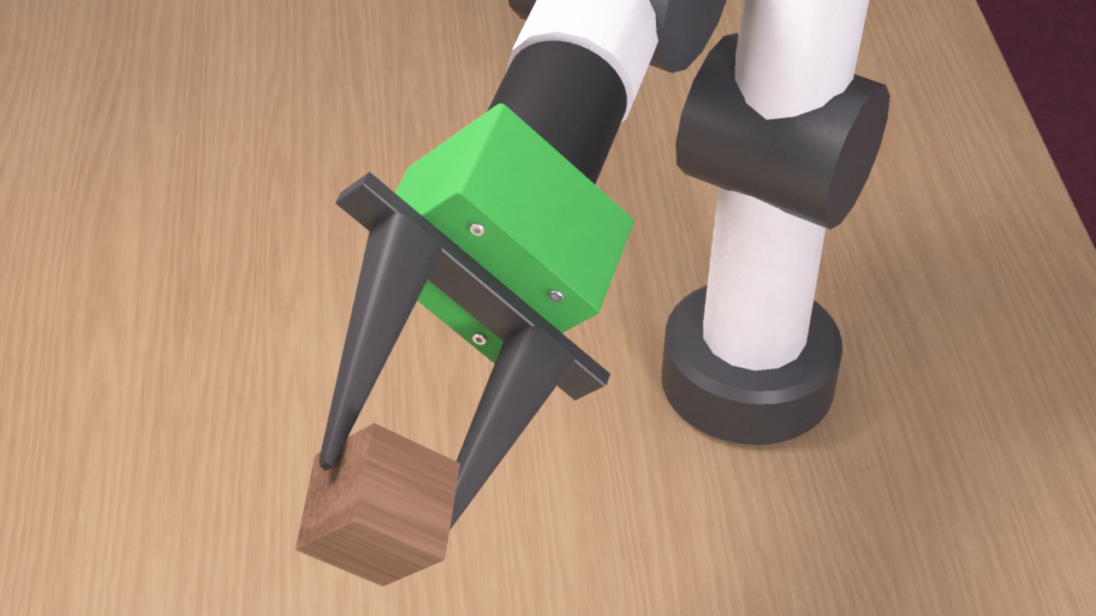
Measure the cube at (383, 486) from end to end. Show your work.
Physical size ≈ 4.5 cm
Edges: (364, 579), (395, 433)
Apparent size = √((395 - 364)² + (579 - 433)²) = 149 px
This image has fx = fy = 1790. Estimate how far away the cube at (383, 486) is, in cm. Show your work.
Distance from the camera = focal length × physical size / apparent size = 1790 × 4.5 / 149 = 54.1 cm
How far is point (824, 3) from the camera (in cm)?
66.8
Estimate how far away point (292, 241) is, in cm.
90.4
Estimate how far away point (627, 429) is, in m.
0.817
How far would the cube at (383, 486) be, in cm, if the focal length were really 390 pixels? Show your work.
Distance from the camera = focal length × physical size / apparent size = 390 × 4.5 / 149 = 11.8 cm
